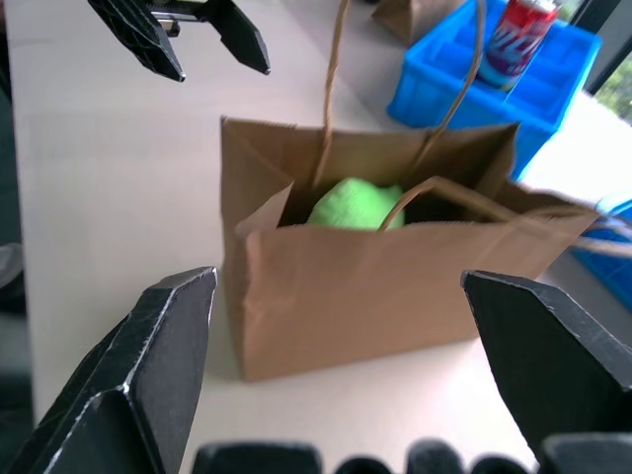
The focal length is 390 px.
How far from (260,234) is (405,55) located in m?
0.37

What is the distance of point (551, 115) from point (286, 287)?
46.5 centimetres

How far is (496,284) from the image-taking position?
8.9 cm

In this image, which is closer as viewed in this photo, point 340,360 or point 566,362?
point 566,362

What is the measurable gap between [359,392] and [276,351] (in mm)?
75

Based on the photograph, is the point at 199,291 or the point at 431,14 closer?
the point at 199,291

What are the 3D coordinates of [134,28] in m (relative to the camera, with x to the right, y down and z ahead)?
(-0.092, -0.109, 0.201)

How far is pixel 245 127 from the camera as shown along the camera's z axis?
21.3cm

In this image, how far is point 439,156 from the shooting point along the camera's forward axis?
0.27 meters

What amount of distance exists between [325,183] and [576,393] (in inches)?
8.08

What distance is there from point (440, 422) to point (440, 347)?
0.06 m

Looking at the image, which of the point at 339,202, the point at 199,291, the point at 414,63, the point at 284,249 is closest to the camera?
the point at 199,291

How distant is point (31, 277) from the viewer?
0.979ft

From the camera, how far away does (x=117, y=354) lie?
0.201 ft

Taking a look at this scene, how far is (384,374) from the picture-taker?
0.29m

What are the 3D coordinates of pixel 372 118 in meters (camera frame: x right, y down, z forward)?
(0.079, -0.149, 0.491)

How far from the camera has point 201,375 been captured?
0.285 ft

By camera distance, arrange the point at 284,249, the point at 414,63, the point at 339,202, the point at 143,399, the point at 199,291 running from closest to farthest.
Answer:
the point at 143,399, the point at 199,291, the point at 284,249, the point at 339,202, the point at 414,63

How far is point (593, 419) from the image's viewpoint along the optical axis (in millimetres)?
62

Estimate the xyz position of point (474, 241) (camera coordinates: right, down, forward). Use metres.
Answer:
(0.088, 0.002, 0.209)

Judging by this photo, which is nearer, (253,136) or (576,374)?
(576,374)

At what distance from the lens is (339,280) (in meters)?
0.20
